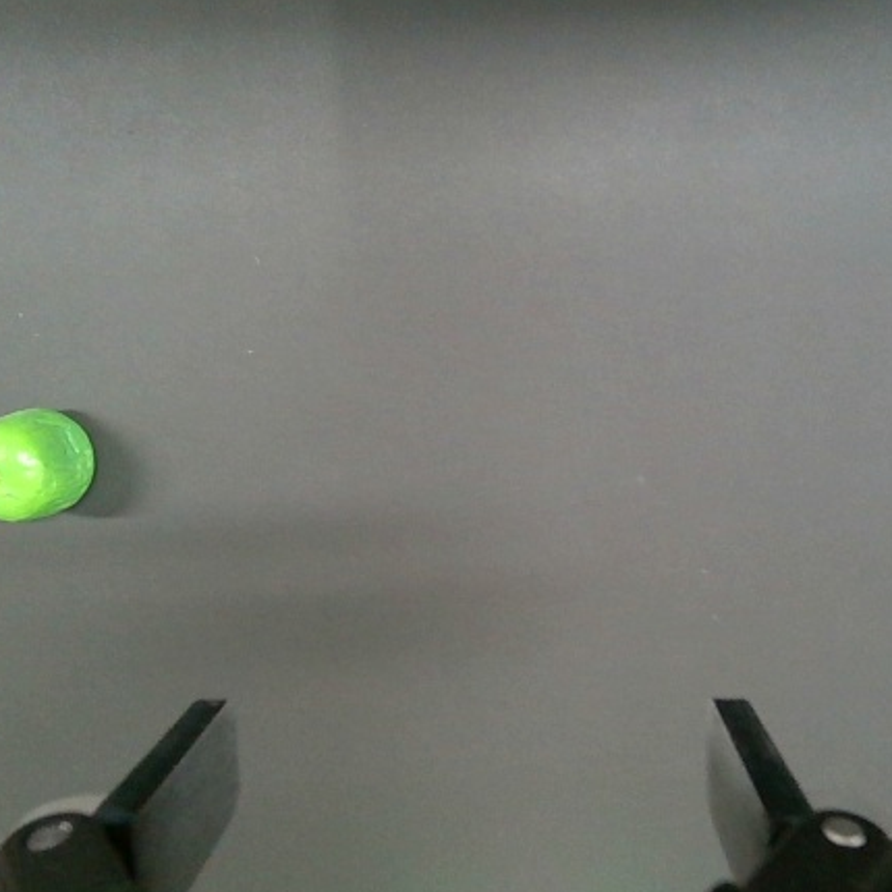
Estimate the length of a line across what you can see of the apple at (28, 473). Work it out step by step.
True size ≈ 7.3 cm
Edge pixels: (9, 413), (43, 518)
Apparent size = √((43 - 9)² + (518 - 413)²) = 110 px
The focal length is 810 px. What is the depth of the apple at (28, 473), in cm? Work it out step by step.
Depth = focal length · true size / apparent size = 810 · 7.3 / 110 = 53.8 cm
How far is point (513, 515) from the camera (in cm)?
59.0
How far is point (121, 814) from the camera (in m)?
0.115
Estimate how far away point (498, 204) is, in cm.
54.6
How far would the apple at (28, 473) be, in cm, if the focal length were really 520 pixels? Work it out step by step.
Depth = focal length · true size / apparent size = 520 · 7.3 / 110 = 34.5 cm
